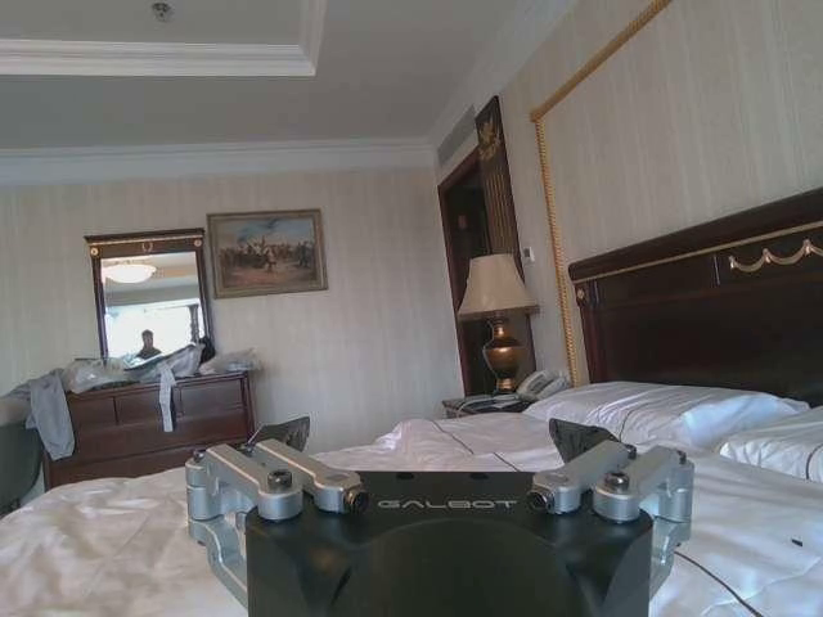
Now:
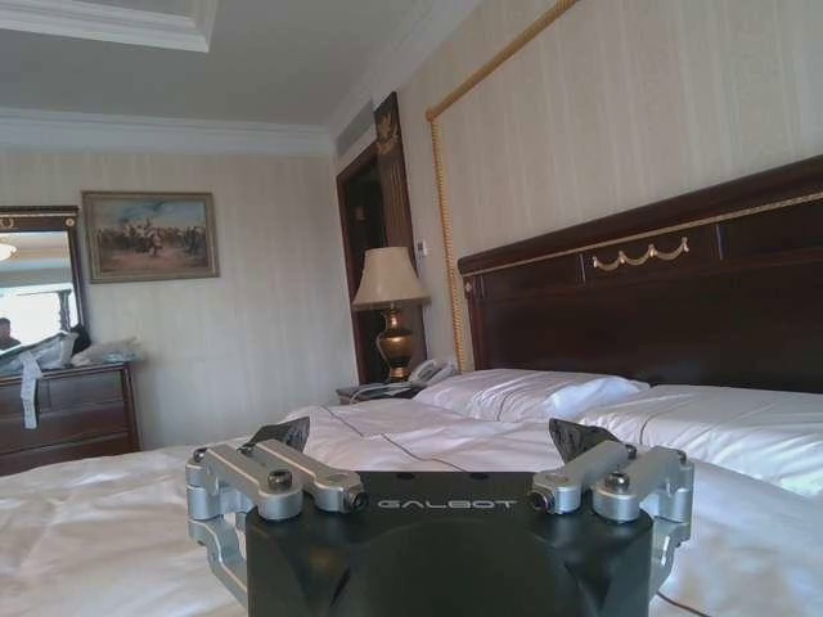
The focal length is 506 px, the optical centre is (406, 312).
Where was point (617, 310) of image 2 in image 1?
[762, 317]
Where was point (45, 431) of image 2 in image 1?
[179, 434]
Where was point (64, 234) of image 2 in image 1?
[193, 254]
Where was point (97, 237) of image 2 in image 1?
[220, 255]
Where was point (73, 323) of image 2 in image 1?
[201, 334]
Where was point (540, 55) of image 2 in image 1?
[659, 38]
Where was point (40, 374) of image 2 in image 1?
[174, 382]
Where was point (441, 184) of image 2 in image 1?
[548, 186]
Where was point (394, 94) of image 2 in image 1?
[495, 98]
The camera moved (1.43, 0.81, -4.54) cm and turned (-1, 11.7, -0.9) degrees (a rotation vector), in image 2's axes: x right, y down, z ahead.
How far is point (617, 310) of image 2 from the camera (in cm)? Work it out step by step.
Same point in image 1: (762, 317)
Lens distortion: small
Without the rotation = (762, 317) rotated by (1, -11.7, 0.9) degrees = (625, 312)
Disparity in x = 625 - 617 = 8 px, too small to triangulate
Depth ≈ 162.4 cm
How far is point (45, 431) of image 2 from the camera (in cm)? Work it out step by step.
Same point in image 1: (179, 434)
Lens distortion: small
Without the rotation = (179, 434) rotated by (1, -11.7, 0.9) degrees = (39, 435)
Disparity in x = 39 - 45 = -6 px, too small to triangulate
Depth ≈ 269.8 cm
